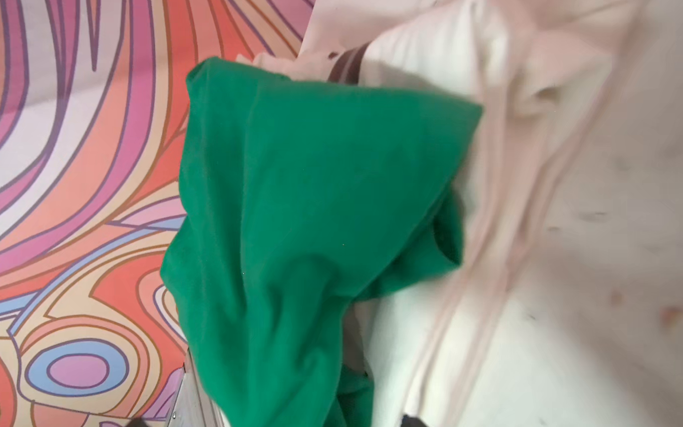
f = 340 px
How far back from the lens is the point at <595, 174>? 5.6 inches.
How far back from the lens is the point at <438, 297>? 5.6 inches.
How far back from the lens is the point at <94, 422>? 16.6 inches.
How far back from the lens is the point at <360, 153>? 5.2 inches.
How far back from the lens is the point at <319, 323>? 5.4 inches.
How far back from the lens is the point at <651, 61>? 5.4 inches.
Compute the depth of the point at <31, 197> in camera coordinates. 11.5 inches.
Give me the direct distance from the point at <31, 197> to the point at <438, 297>. 15.3 inches.
